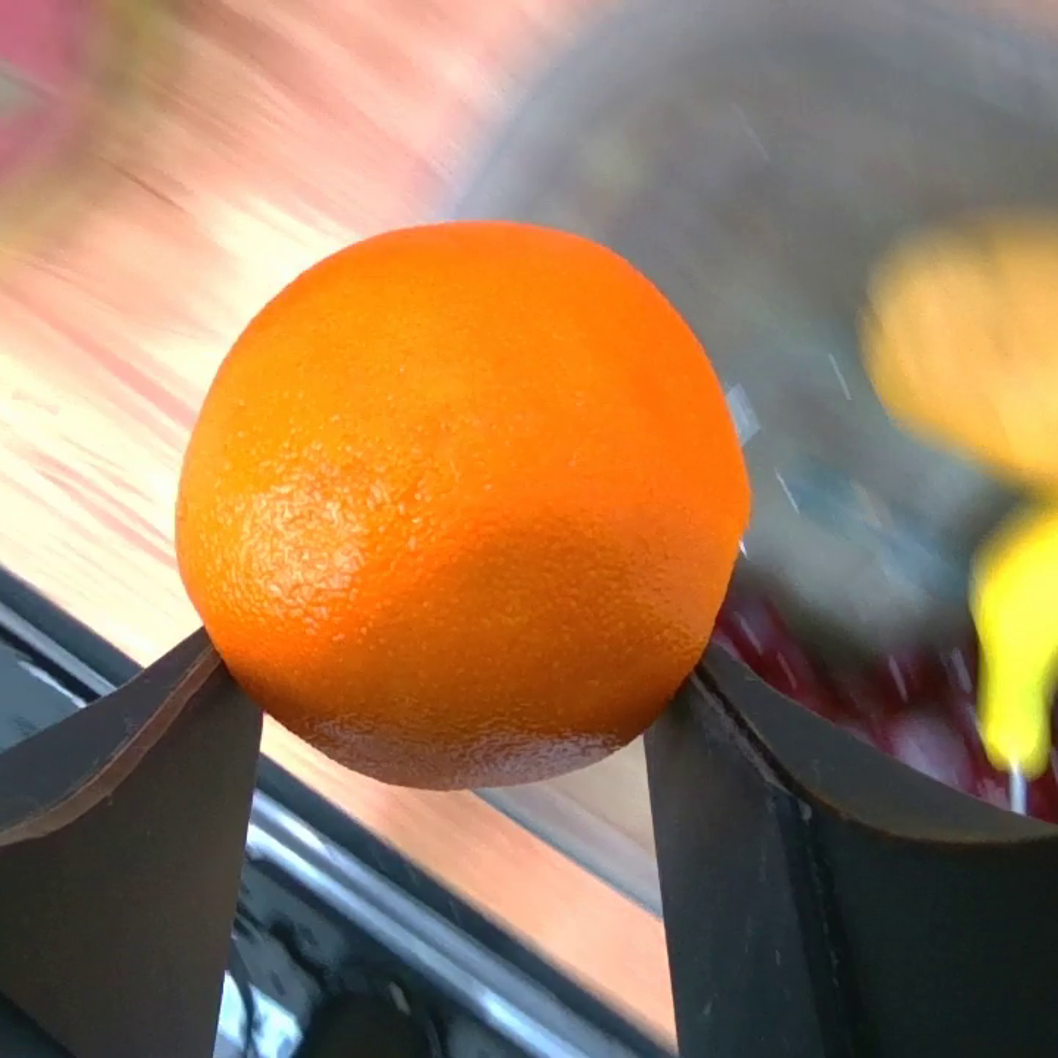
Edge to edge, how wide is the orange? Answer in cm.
6.4 centimetres
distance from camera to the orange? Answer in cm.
9.5 centimetres
